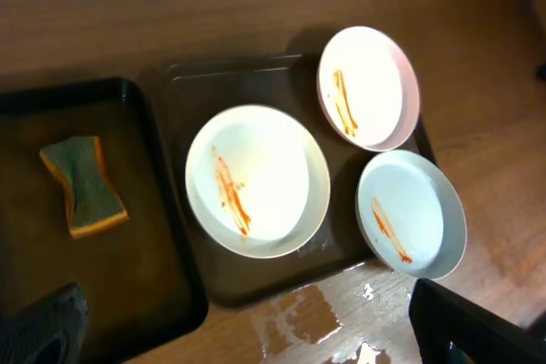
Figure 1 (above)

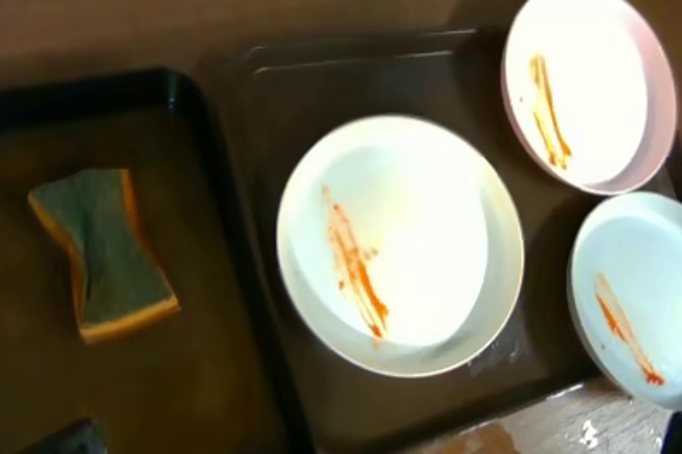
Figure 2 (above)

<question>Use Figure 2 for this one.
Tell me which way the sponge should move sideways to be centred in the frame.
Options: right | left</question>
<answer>right</answer>
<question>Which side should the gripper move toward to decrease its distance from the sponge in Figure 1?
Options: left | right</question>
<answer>left</answer>
